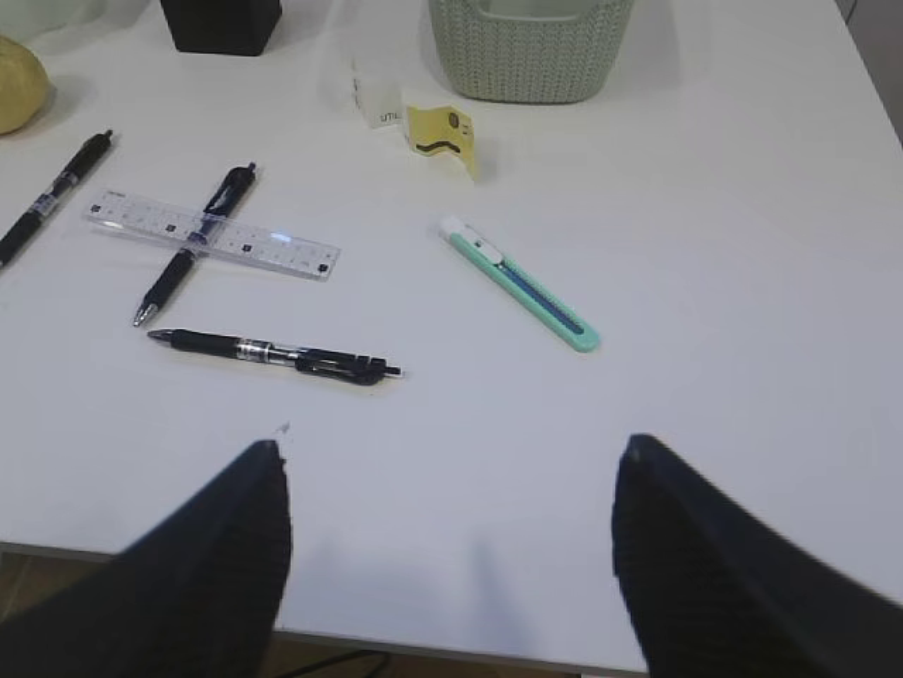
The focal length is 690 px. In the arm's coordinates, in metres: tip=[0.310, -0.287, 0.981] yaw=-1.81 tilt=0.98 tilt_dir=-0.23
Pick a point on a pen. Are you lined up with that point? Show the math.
Pen: pixel (275, 355)
Spot straight below the gripper: (448, 629)
Offset right in the picture ≈ -0.094 m
Offset up in the picture ≈ 0.142 m
Picture right, in the arm's axes = (cos(yaw), sin(yaw)) = (cos(-1.81), sin(-1.81)) = (-0.237, -0.972)
Picture up, in the arm's axes = (-sin(yaw), cos(yaw)) = (0.972, -0.237)
Move = offset right × picture right + offset up × picture up = -0.094 × (-0.237, -0.972) + 0.142 × (0.972, -0.237) = (0.160, 0.058) m
New position = tip + move = (0.310, -0.287) + (0.160, 0.058) = (0.470, -0.229) m
Length of the move = √(0.160² + 0.058²) = 0.170 m
Lined up (within 0.02 m)? 0.170 ≥ 0.02, so no
